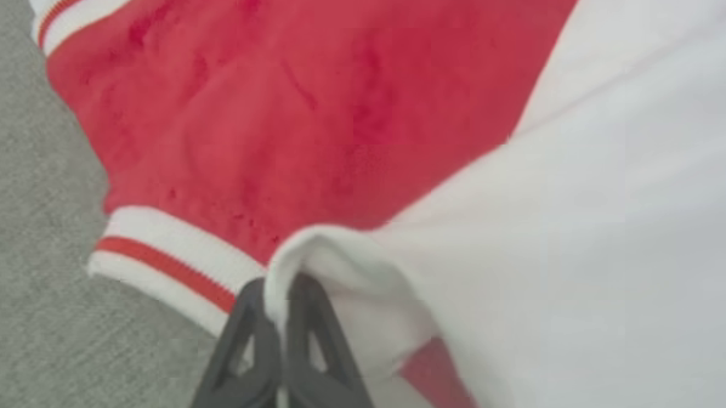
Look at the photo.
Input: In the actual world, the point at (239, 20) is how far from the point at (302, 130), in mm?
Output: 47 mm
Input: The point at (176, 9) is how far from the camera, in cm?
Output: 17.3 cm
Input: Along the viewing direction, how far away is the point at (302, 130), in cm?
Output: 14.1 cm
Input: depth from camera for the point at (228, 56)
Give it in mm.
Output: 161 mm
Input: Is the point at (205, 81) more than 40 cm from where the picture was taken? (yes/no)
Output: no
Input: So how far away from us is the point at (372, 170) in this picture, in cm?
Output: 14.0 cm
